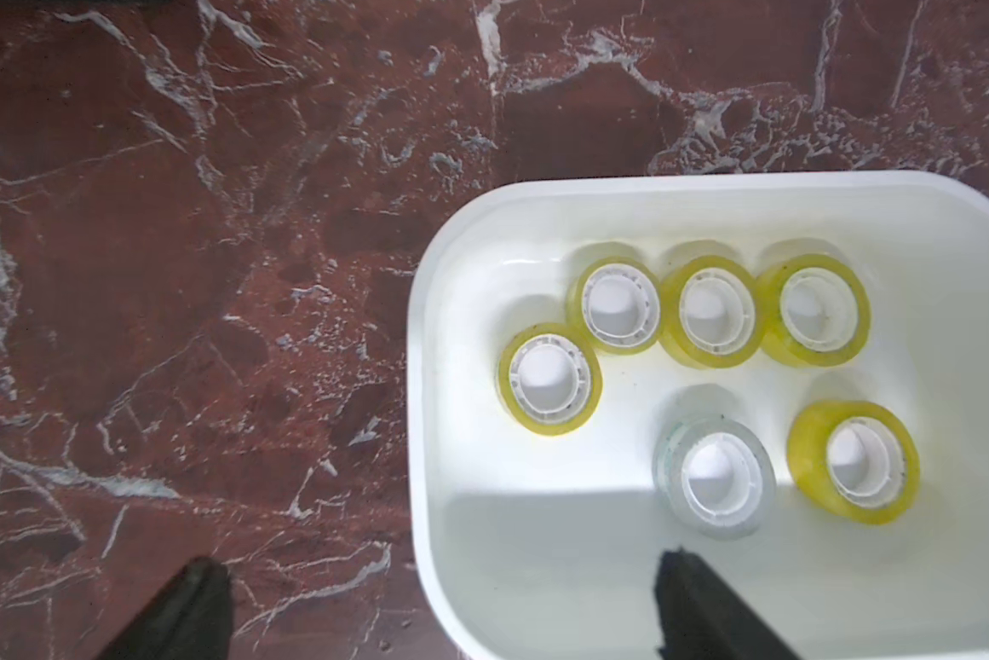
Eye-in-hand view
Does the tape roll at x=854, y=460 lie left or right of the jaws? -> right
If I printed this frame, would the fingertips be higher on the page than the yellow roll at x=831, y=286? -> no
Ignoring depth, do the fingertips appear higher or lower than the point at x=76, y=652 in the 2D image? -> higher
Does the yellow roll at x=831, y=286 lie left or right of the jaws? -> right
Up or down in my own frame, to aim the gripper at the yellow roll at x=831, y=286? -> down
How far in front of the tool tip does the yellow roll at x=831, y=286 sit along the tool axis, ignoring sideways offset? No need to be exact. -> roughly 7 inches
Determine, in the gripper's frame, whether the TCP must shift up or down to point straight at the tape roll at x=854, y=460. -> down
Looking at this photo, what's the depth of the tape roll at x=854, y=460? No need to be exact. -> roughly 11 inches
